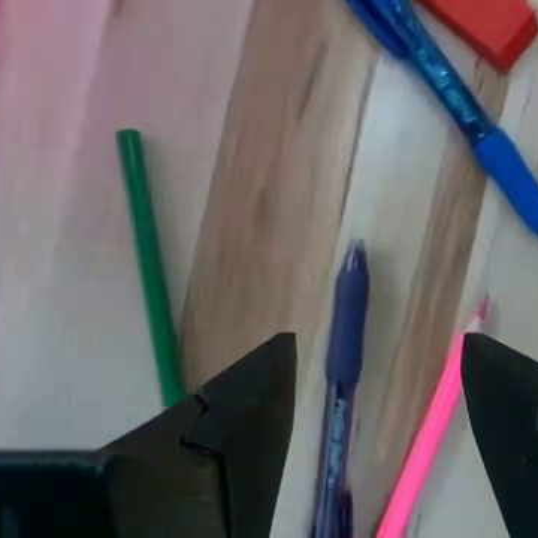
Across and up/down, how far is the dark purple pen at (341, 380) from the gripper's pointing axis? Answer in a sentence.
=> It's 11 millimeters to the left and 30 millimeters down.
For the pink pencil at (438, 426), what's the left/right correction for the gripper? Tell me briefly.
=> Looks like 21 millimeters to the right.
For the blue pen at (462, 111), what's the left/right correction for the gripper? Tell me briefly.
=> Looks like 28 millimeters to the right.
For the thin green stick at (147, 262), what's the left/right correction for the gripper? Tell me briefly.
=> Looks like 73 millimeters to the left.
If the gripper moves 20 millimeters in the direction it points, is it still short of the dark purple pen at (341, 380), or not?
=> Yes
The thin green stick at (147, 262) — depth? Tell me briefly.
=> Depth: 153 millimeters.
